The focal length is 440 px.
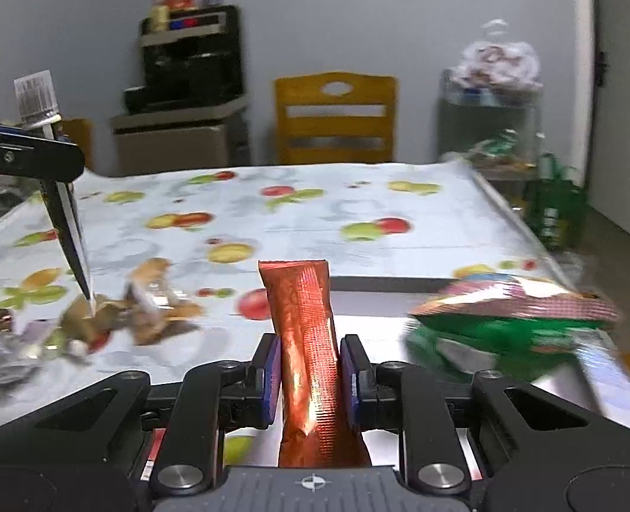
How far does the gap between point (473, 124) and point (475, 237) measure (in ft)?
3.64

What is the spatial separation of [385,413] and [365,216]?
1.663 feet

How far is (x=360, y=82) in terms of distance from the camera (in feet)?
4.58

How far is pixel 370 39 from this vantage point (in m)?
1.45

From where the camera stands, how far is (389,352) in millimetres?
322

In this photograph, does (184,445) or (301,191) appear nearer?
(184,445)

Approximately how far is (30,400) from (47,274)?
241 millimetres

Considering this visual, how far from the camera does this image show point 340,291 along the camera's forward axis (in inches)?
14.49

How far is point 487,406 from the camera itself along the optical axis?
7.8cm

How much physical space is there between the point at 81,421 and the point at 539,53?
176.9 cm

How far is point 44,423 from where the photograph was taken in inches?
2.57

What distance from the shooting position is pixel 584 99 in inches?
56.31

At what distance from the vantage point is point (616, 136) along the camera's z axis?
218.5cm

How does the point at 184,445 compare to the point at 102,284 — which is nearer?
the point at 184,445

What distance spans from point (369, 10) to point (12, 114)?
4.303 ft

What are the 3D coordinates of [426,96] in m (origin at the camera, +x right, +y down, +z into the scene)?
(0.410, -0.582, 1.516)

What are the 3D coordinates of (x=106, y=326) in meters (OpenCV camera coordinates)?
(-0.186, 0.064, 0.361)

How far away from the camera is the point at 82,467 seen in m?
0.05

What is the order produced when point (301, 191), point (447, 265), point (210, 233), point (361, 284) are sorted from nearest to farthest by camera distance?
point (361, 284) < point (447, 265) < point (210, 233) < point (301, 191)

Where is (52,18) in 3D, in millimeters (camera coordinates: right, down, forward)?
(-1012, -902, 1301)

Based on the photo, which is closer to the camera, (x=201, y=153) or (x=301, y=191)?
(x=301, y=191)

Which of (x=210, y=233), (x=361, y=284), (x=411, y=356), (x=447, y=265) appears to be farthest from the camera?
(x=210, y=233)

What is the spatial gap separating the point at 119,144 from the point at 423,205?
43.72 inches
